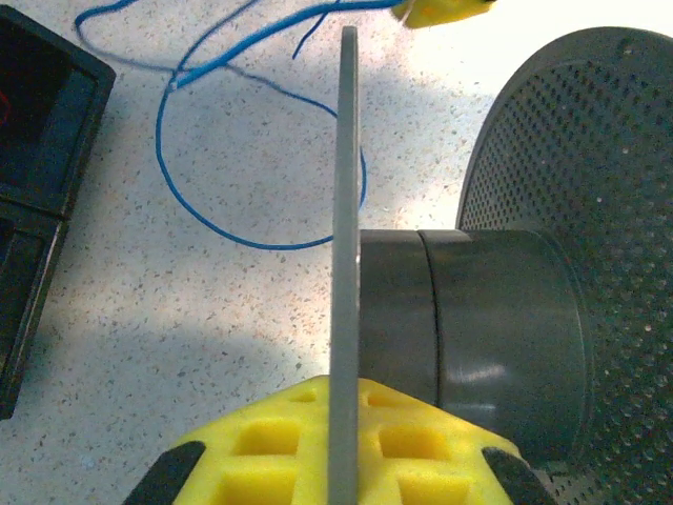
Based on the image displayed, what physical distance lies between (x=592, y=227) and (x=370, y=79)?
25.4 cm

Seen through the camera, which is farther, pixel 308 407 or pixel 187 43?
pixel 187 43

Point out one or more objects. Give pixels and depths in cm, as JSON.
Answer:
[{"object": "table", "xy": [210, 347], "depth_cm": 26.4}, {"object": "hub", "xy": [468, 325], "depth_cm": 11.3}]

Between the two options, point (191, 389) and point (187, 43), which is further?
point (187, 43)

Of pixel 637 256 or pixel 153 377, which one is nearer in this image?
pixel 637 256

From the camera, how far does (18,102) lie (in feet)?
0.89

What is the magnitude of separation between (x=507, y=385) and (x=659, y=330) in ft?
0.12

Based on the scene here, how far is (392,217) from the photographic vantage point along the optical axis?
289 mm

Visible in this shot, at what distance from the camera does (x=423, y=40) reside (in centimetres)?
33.7

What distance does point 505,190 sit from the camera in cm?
16.1

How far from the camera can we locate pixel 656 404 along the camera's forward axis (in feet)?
0.30

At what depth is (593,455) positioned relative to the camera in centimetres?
11.2

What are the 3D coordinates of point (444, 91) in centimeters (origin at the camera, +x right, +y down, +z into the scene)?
(8.5, -12.7, 32.2)

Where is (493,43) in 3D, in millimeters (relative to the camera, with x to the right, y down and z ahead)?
(130, -172, 335)

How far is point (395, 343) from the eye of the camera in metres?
0.11

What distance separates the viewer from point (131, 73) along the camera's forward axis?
33.2 cm

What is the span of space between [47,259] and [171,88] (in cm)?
16.2
